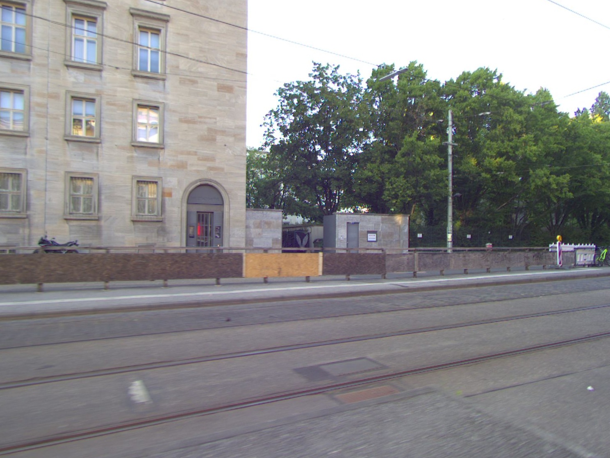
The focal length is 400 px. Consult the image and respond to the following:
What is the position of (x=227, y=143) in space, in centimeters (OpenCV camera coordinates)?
(-478, -503, 2463)

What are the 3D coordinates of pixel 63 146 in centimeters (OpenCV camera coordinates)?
(-1294, -425, 2121)

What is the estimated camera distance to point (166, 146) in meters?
23.3

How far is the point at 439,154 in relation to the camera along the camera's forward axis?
32.4 metres

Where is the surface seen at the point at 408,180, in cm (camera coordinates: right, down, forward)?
(741, -331, 2926)

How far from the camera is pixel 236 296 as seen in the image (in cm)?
896

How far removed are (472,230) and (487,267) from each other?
56.8 ft

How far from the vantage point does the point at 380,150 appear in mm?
30134

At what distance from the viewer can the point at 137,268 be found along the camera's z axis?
1027 cm

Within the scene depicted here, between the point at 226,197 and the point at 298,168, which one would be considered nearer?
the point at 226,197

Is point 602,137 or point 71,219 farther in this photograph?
point 602,137

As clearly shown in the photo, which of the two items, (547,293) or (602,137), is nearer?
(547,293)

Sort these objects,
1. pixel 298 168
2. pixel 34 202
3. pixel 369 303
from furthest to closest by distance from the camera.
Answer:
pixel 298 168 > pixel 34 202 > pixel 369 303

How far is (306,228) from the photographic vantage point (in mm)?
34137

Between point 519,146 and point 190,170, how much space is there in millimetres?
23409

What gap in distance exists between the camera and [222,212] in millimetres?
24480

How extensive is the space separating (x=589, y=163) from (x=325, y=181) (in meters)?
21.5

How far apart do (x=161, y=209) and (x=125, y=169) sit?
9.35ft

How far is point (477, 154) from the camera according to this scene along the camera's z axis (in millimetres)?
33012

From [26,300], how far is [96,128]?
1656cm

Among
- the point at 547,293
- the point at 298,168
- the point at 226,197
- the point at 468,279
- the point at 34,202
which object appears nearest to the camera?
the point at 547,293

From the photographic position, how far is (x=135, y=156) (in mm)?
22583

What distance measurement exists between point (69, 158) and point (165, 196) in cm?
522
